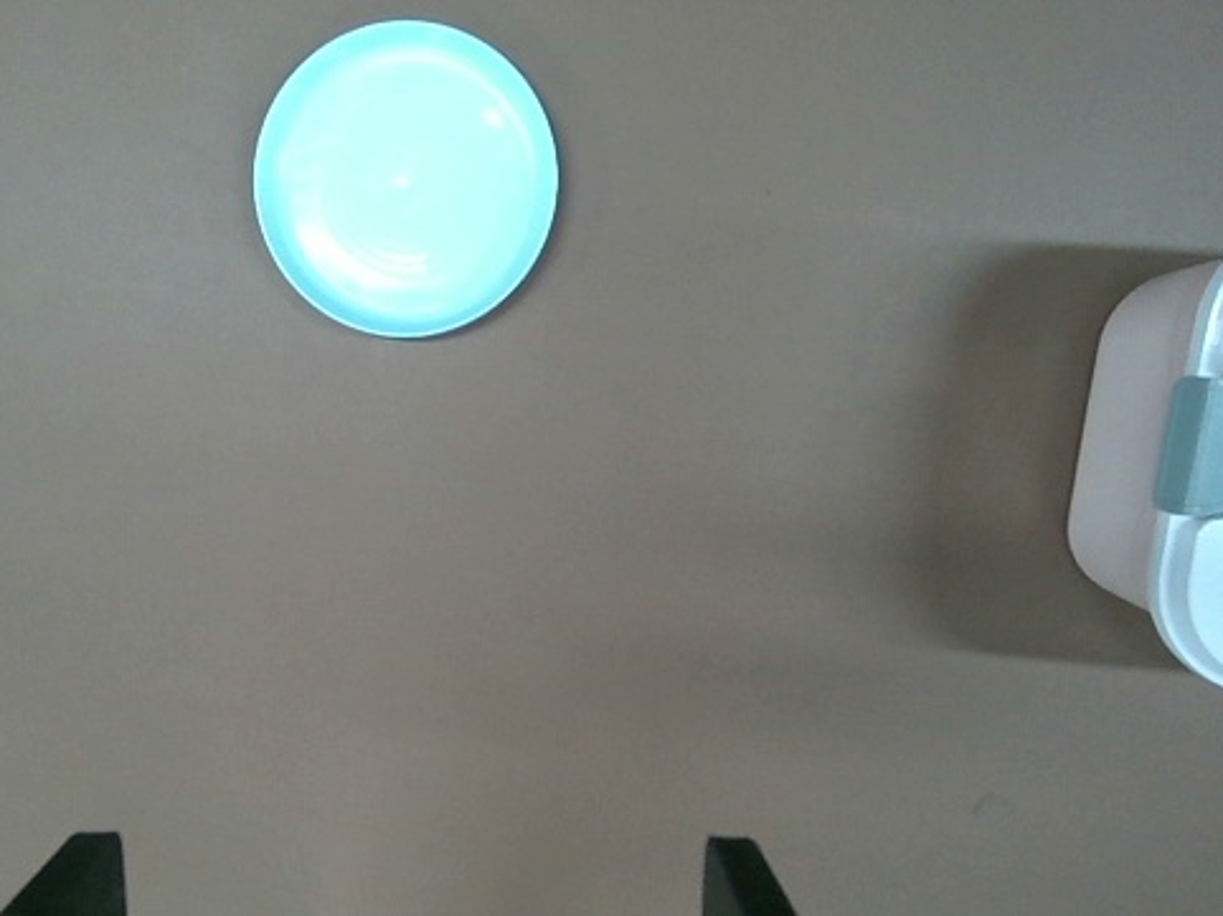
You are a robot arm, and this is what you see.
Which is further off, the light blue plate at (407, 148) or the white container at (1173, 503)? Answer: I think the light blue plate.
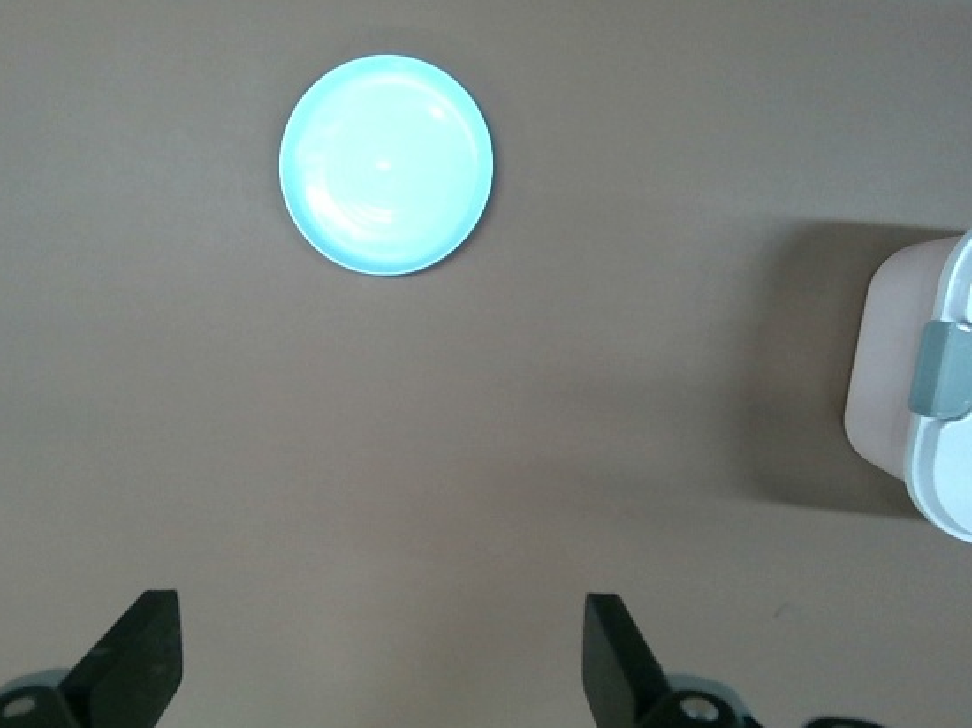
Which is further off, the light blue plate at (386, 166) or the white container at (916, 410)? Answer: I think the light blue plate.
